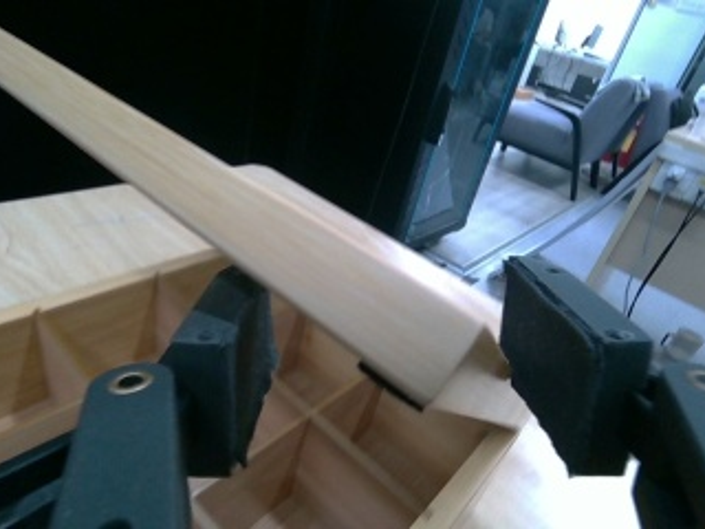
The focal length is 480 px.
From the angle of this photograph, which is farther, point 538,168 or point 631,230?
point 538,168

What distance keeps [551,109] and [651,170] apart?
190.8cm

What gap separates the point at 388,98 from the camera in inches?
54.28

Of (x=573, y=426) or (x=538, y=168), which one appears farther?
(x=538, y=168)

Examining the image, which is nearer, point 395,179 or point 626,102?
point 395,179

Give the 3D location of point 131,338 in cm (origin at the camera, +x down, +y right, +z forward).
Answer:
(4.6, -13.7, 29.6)

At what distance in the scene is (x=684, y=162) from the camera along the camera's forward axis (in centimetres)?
127.0

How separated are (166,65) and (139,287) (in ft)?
3.511

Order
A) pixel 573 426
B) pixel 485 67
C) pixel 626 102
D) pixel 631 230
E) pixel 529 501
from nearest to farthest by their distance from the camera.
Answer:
pixel 573 426 → pixel 529 501 → pixel 631 230 → pixel 485 67 → pixel 626 102

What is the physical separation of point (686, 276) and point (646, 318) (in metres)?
0.572

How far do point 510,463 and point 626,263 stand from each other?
4.434ft

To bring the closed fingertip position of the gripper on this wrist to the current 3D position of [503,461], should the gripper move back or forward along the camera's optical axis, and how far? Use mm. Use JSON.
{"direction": "forward", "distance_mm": 216}

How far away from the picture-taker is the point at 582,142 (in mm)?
2961

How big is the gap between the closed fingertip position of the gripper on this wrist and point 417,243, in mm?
1878

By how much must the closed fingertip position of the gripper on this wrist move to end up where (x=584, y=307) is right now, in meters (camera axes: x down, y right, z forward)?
(0.001, 0.029, -0.035)

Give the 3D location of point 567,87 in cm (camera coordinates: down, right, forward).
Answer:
(-183.4, 221.9, 493.5)

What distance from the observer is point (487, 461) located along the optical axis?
22.4cm

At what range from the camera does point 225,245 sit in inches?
3.34

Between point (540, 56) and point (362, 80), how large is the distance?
4.486 m

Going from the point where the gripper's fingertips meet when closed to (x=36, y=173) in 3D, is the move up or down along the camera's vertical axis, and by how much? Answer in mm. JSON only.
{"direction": "up", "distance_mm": 210}

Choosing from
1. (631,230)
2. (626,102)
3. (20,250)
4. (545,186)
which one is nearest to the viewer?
(20,250)

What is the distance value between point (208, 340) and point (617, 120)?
3.404 metres

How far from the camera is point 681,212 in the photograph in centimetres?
132.7

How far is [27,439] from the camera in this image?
0.196 m

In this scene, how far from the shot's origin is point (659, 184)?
4.355 feet

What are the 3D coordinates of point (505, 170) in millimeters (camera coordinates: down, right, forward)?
(-644, 1052, 3295)

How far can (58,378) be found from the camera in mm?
258
